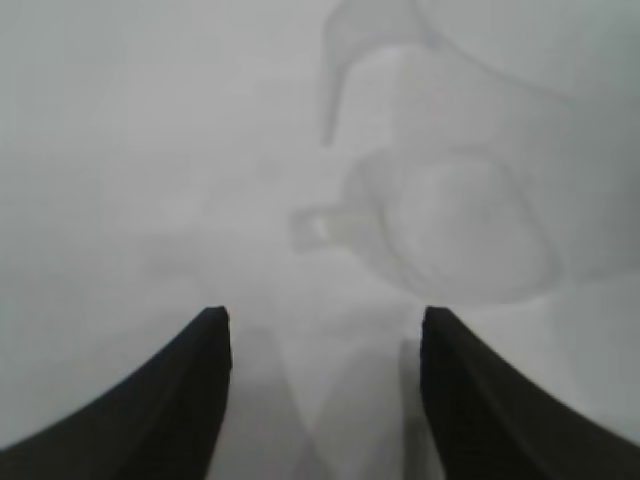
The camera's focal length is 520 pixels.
Q: What distance separates the spot at 108,303 from the camera? Measure in inches. Number only.
A: 5.7
Q: Which is nearer in depth, the spot at 482,195 or the spot at 559,315?
A: spot at 559,315
Q: Measure how much further back the spot at 479,201 is relative to the spot at 554,456. Measure in inches. Number only.
A: 4.2
Q: What's the distance from my viewpoint to the spot at 111,329? Measure in inches. Number only.
A: 5.5
Q: I'd like the distance from the camera to the spot at 162,401. Measure in inches. Number only.
A: 3.2
Q: Roughly how far is the spot at 554,456 from the spot at 559,315 in the actual scene? Measure in inches. Number only.
A: 3.6
